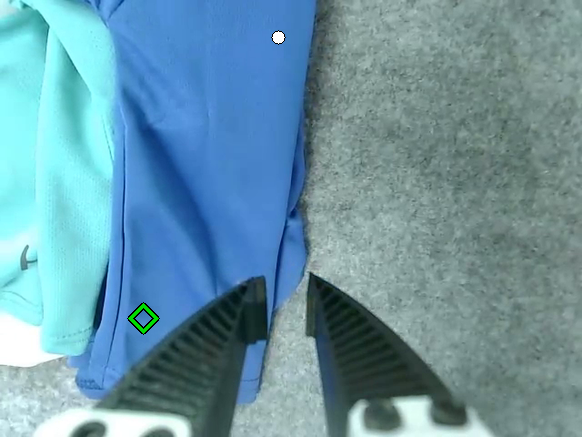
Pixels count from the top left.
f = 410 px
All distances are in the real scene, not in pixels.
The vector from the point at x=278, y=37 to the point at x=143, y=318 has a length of 6 inches.
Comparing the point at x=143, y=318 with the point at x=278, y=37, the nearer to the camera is the point at x=278, y=37.
